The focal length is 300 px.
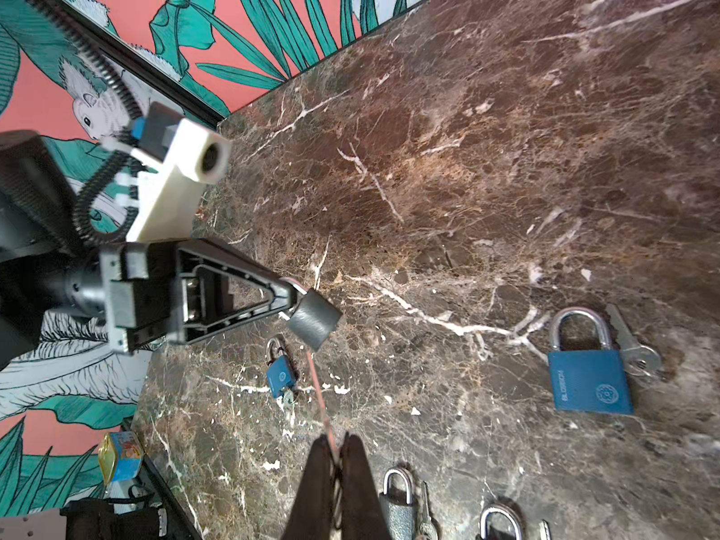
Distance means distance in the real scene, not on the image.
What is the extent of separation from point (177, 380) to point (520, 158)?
0.622 m

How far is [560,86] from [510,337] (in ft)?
0.661

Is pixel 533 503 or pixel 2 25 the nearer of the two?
pixel 533 503

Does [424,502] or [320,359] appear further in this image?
[320,359]

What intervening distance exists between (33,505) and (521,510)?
88.4 centimetres

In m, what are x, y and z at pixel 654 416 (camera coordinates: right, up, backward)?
(0.170, -0.080, -0.190)

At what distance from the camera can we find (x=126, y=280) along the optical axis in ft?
0.539

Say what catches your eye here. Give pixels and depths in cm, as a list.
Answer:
- grey padlock [315, 322]: 19.8 cm
- loose key [633, 350]: 20.1 cm

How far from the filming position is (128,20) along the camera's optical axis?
55.6 cm

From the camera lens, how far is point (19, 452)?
516 millimetres

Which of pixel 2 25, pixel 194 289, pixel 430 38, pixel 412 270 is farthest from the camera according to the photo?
pixel 2 25

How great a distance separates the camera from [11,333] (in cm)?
18.1

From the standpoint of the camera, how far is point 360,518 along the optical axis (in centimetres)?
6.0

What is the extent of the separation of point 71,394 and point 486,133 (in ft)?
2.816

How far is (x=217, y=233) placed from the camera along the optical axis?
59.4cm

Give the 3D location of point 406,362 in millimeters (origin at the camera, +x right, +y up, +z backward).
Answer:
(42, -82, -287)

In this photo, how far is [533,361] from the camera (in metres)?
0.231

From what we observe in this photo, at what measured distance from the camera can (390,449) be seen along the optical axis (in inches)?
10.71
